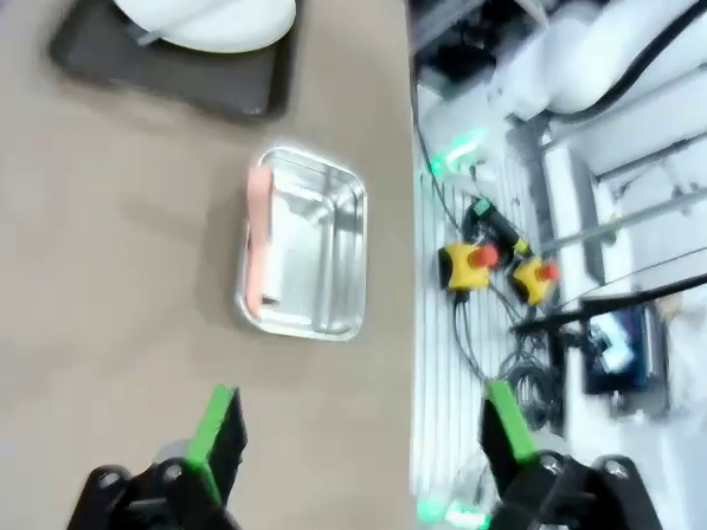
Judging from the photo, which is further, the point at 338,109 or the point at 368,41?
the point at 368,41

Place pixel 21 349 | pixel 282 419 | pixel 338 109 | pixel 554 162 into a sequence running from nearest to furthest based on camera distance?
pixel 21 349
pixel 282 419
pixel 338 109
pixel 554 162

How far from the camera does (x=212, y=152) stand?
43.4 centimetres

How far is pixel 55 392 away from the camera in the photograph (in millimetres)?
291

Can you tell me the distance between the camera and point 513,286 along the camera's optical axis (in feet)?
3.029

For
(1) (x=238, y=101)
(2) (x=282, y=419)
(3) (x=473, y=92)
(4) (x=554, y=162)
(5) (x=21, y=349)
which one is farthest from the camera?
(4) (x=554, y=162)

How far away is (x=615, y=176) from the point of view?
51.40 inches

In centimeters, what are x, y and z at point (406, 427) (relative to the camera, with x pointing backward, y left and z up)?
(-48.5, -6.3, -19.4)

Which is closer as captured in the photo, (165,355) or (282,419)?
(165,355)

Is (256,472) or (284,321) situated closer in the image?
(256,472)

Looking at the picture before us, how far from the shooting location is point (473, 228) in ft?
2.815

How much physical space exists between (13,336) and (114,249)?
12.6cm

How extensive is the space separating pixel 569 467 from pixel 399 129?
1.887 feet

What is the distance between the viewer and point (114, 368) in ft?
1.075

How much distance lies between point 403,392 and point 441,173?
0.511m

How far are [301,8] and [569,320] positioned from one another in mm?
688

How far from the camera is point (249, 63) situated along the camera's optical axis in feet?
1.589

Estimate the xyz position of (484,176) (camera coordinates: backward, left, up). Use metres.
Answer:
(-0.922, -0.294, 0.199)

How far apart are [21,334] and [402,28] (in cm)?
72.6

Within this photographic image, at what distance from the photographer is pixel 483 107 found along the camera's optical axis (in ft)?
2.468

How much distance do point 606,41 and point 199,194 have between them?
654 millimetres

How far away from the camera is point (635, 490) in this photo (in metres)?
0.076

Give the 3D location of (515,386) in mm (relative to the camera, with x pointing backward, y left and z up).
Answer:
(-826, -337, -251)
